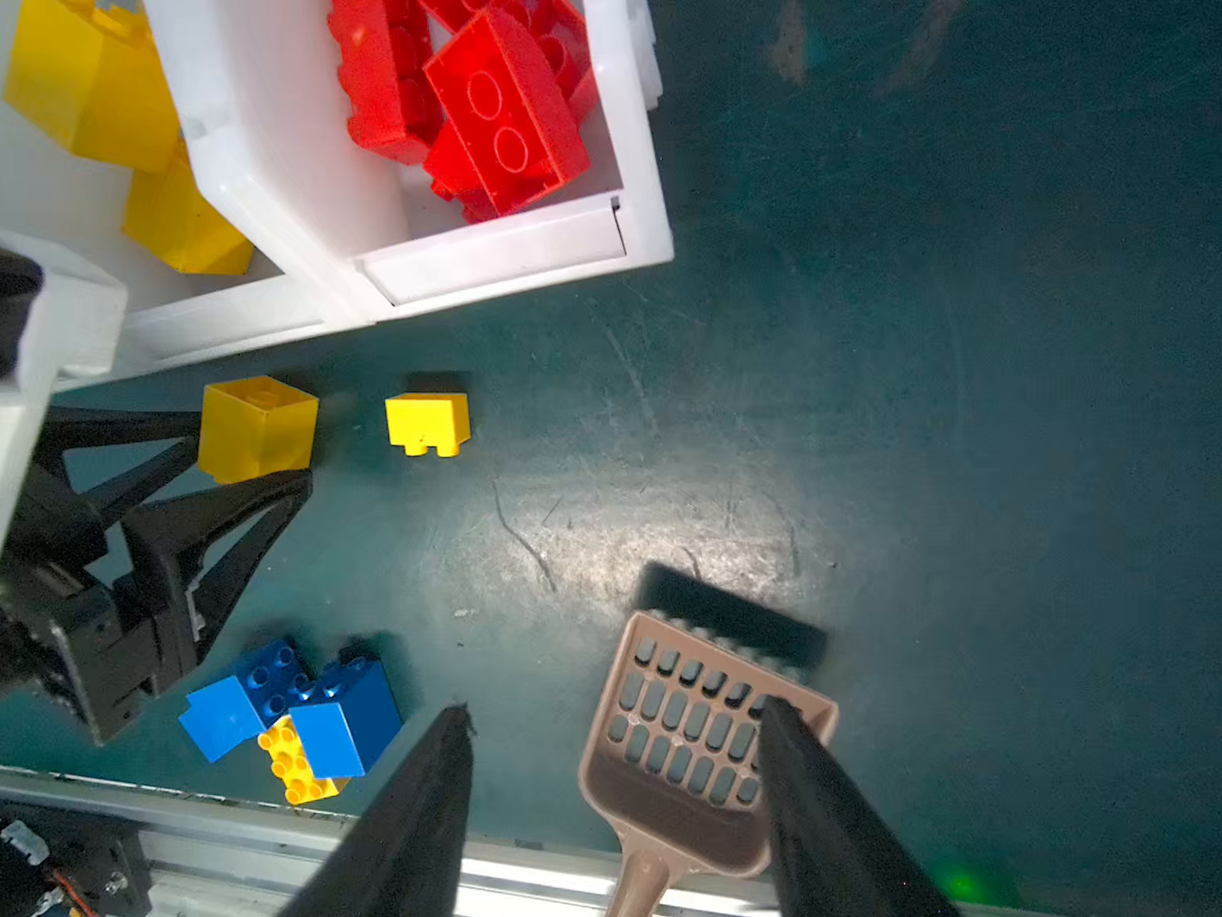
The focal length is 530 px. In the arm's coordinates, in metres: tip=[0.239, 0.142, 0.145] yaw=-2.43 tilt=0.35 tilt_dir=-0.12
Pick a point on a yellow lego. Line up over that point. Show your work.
Yellow lego: pixel (259, 415)
Where the gripper would land: (673, 497)
Gap right in the image ≈ -0.173 m
Gap up in the image ≈ 0.033 m
Image right, in the arm's axes = (cos(yaw), sin(yaw)) = (cos(-2.43), sin(-2.43)) = (-0.757, -0.653)
Image up, in the arm's axes = (-sin(yaw), cos(yaw)) = (0.653, -0.757)
Move = gap right × image right + gap up × image up = -0.173 × (-0.757, -0.653) + 0.033 × (0.653, -0.757) = (0.153, 0.088) m
New position = tip + move = (0.239, 0.142) + (0.153, 0.088) = (0.392, 0.230) m
Distance to move = √(0.153² + 0.088²) = 0.177 m
Lined up to begin with (within 0.02 m)? 0.177 ≥ 0.02, so no
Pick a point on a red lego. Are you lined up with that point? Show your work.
Red lego: pixel (488, 73)
Where the gripper would land: (673, 497)
Gap right in the image ≈ -0.054 m
Gap up in the image ≈ 0.138 m
Image right, in the arm's axes = (cos(yaw), sin(yaw)) = (cos(-2.43), sin(-2.43)) = (-0.757, -0.653)
Image up, in the arm's axes = (-sin(yaw), cos(yaw)) = (0.653, -0.757)
Move = gap right × image right + gap up × image up = -0.054 × (-0.757, -0.653) + 0.138 × (0.653, -0.757) = (0.131, -0.069) m
New position = tip + move = (0.239, 0.142) + (0.131, -0.069) = (0.370, 0.073) m
Distance to move = √(0.131² + (-0.069)²) = 0.148 m
Lined up (within 0.02 m)? 0.148 ≥ 0.02, so no
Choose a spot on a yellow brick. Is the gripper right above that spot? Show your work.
Yellow brick: pixel (87, 86)
Where the gripper would land: (673, 497)
Gap right in the image ≈ -0.185 m
Gap up in the image ≈ 0.139 m
Image right, in the arm's axes = (cos(yaw), sin(yaw)) = (cos(-2.43), sin(-2.43)) = (-0.757, -0.653)
Image up, in the arm's axes = (-sin(yaw), cos(yaw)) = (0.653, -0.757)
Move = gap right × image right + gap up × image up = -0.185 × (-0.757, -0.653) + 0.139 × (0.653, -0.757) = (0.231, 0.016) m
New position = tip + move = (0.239, 0.142) + (0.231, 0.016) = (0.470, 0.158) m
Distance to move = √(0.231² + 0.016²) = 0.232 m
Lined up (within 0.02 m)? 0.232 ≥ 0.02, so no
